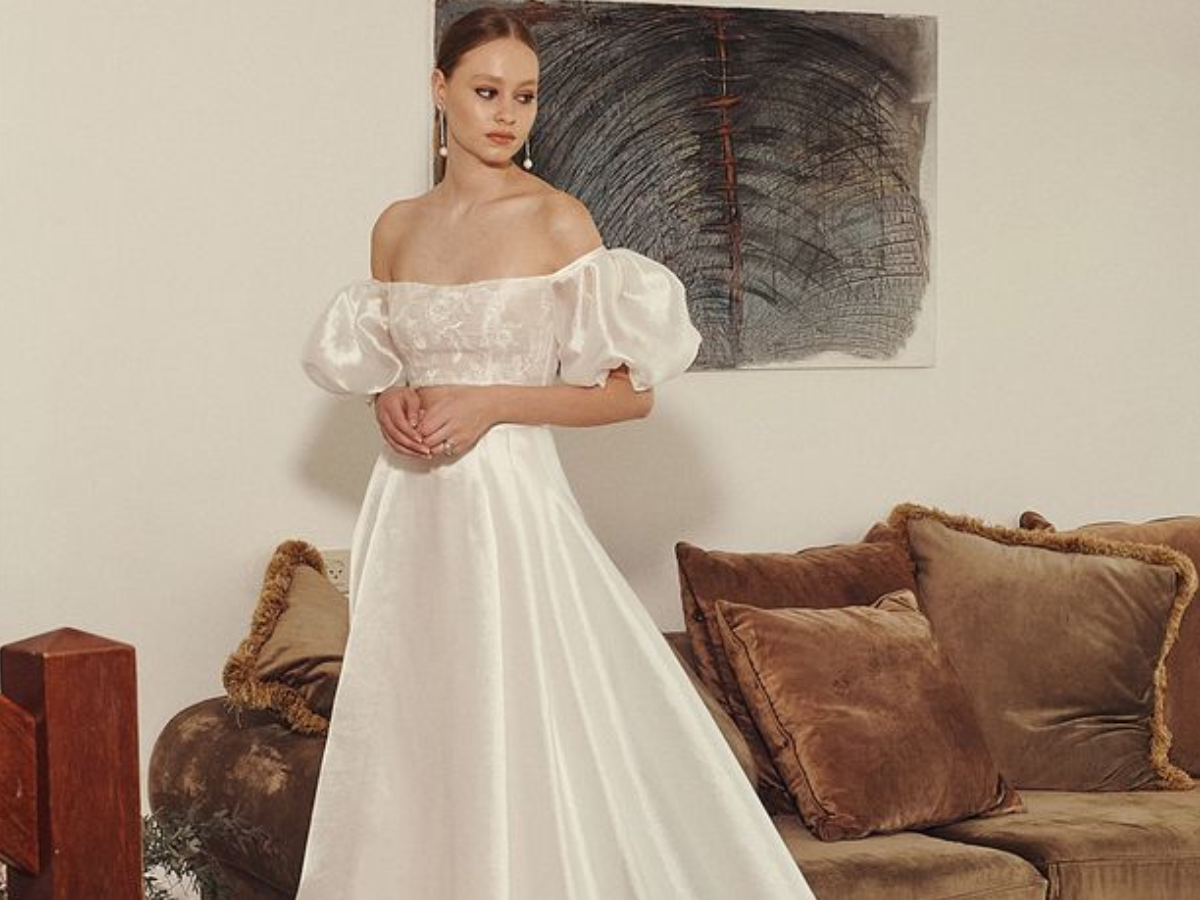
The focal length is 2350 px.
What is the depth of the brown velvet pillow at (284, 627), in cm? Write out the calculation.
Opposite edges: (307, 543), (244, 713)
Physical size ≈ 33.2 cm
Size in the image = √((307 - 244)² + (713 - 543)²) = 181 px
Depth = focal length · physical size / size in the image = 2350 · 33.2 / 181 = 431.0 cm
